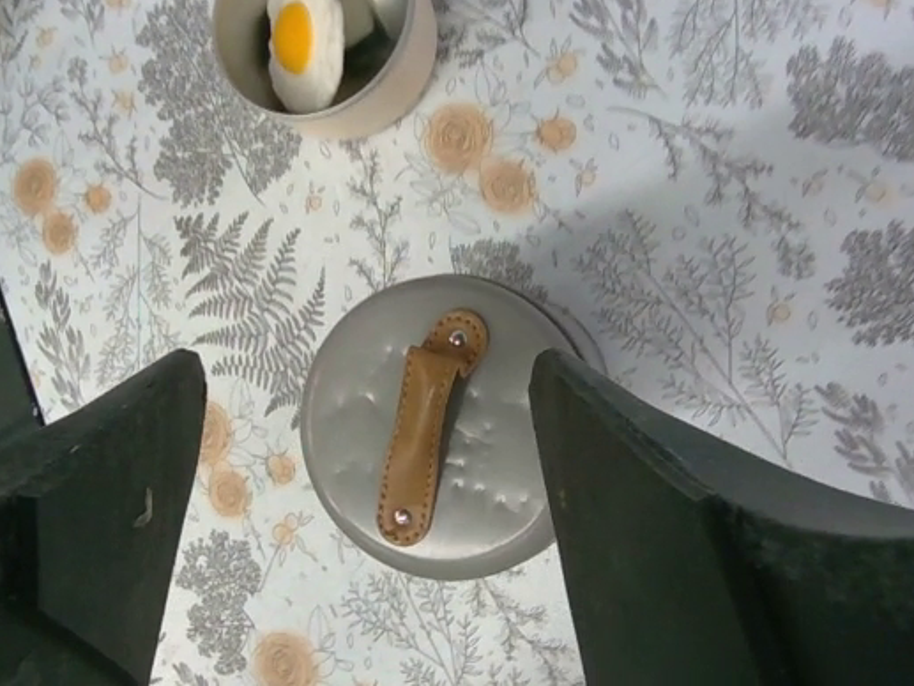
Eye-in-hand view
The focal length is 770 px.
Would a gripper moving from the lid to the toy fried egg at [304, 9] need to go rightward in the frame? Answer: no
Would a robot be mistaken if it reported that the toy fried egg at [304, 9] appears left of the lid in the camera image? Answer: no
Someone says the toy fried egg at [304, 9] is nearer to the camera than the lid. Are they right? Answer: no
